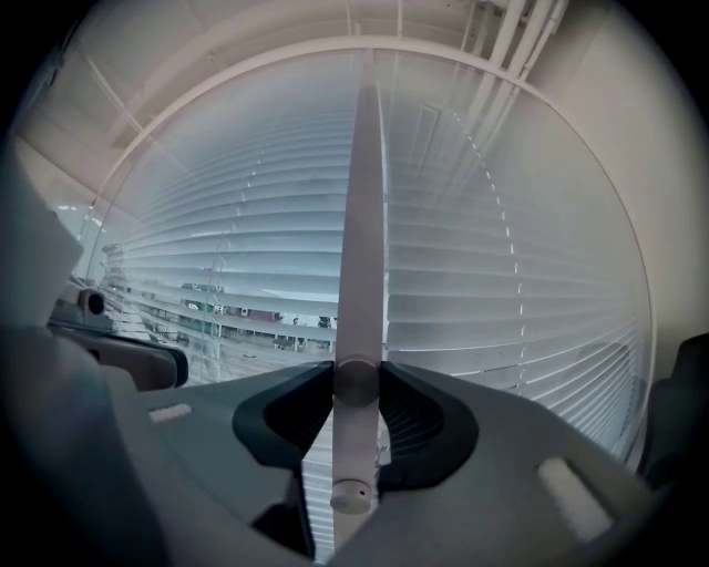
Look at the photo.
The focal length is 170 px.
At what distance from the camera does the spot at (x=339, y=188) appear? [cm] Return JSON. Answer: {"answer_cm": 17.6}
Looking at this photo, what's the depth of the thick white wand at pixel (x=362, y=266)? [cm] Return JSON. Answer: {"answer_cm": 11.2}
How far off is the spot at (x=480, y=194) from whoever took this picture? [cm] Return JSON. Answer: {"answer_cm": 17.0}
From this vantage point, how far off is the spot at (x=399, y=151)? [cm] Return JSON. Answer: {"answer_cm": 18.9}
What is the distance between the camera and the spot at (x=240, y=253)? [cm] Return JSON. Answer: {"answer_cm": 16.8}
